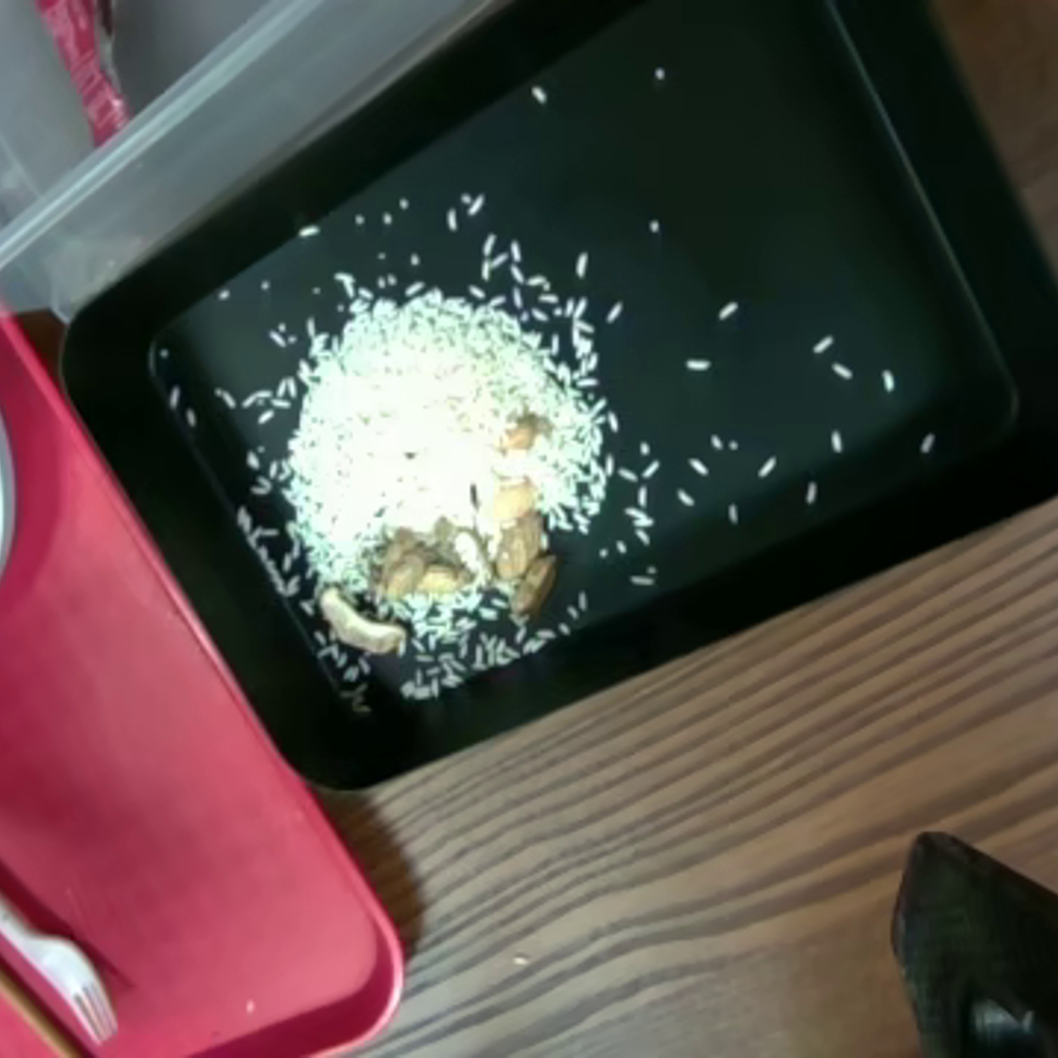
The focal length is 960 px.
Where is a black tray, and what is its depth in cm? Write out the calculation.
Position in the image: (756, 121)
Opposite edges: (162, 548), (988, 150)
Size in the image = √((988 - 162)² + (548 - 150)²) = 917 px
Physical size ≈ 27.6 cm
Distance = focal length · physical size / size in the image = 960 · 27.6 / 917 = 28.9 cm
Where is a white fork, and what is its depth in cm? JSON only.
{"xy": [57, 959], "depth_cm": 42.2}
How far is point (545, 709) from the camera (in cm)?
32.9
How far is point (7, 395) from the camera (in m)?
0.363
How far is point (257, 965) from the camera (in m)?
0.403
